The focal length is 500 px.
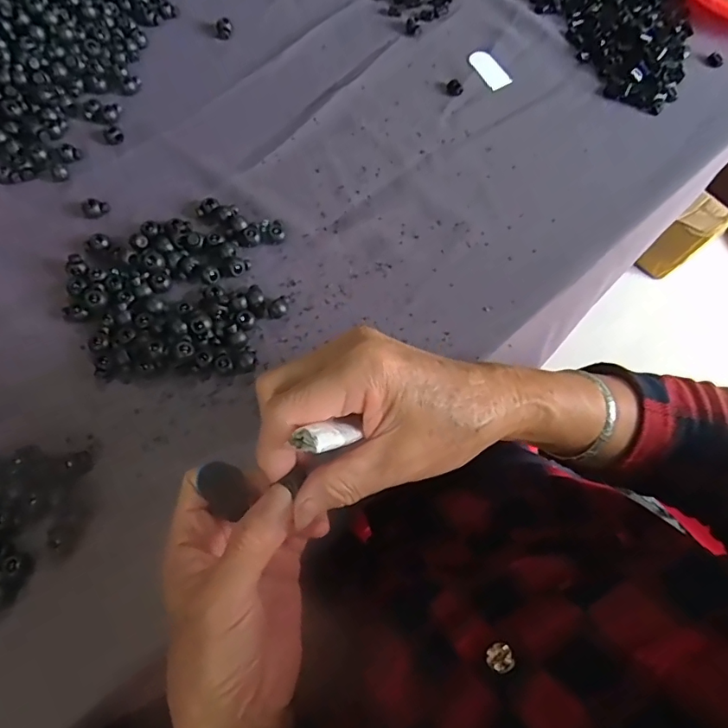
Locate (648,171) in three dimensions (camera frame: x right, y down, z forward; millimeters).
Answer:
(260, -176, 453)

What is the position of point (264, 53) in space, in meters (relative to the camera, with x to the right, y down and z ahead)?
(-0.100, -0.312, 0.499)

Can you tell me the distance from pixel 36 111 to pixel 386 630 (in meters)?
0.512

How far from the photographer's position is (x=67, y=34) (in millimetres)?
459

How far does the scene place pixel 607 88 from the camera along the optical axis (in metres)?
0.494

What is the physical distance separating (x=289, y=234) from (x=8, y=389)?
0.239 metres

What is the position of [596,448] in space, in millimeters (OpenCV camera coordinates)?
(130, 47, 279)

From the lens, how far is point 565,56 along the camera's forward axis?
0.509 m

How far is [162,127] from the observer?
0.456 m

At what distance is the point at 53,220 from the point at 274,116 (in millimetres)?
217

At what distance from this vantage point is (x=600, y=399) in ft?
0.904

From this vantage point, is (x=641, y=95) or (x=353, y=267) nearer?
(x=353, y=267)

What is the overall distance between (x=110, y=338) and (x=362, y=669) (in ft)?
0.938

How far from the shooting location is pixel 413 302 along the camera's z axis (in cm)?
40.1

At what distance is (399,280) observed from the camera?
40.8 cm

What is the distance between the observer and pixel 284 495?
0.229m

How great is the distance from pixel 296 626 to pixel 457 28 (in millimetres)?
568

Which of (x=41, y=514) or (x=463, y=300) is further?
(x=463, y=300)

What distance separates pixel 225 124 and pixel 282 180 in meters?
0.089

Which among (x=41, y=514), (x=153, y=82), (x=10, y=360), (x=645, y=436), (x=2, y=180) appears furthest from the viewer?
(x=153, y=82)

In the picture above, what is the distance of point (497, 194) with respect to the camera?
444mm

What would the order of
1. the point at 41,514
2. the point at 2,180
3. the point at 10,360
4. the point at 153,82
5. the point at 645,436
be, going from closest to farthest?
the point at 645,436 < the point at 41,514 < the point at 10,360 < the point at 2,180 < the point at 153,82

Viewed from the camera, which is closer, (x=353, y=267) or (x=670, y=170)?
(x=353, y=267)
